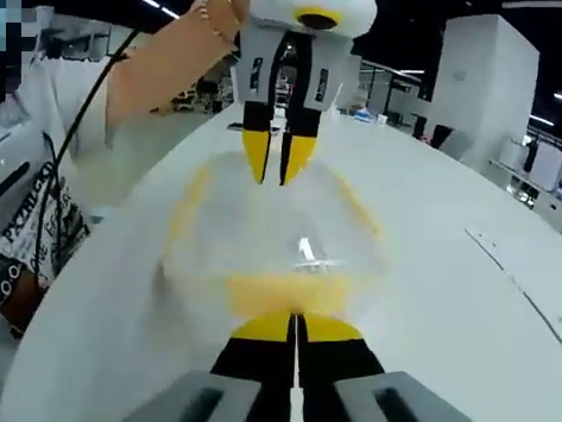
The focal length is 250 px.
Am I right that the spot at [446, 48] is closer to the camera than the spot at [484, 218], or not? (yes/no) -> no
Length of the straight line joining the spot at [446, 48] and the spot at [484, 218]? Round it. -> 340 centimeters
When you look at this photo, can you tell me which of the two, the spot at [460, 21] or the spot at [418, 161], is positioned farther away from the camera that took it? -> the spot at [460, 21]
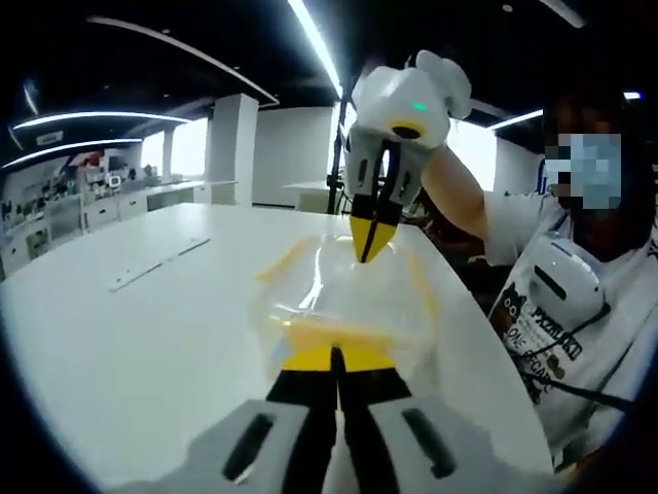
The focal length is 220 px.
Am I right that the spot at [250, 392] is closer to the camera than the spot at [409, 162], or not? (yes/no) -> yes
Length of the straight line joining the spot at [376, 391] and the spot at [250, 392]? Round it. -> 13 centimeters
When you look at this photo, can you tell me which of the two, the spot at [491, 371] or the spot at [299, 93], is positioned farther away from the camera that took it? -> the spot at [299, 93]
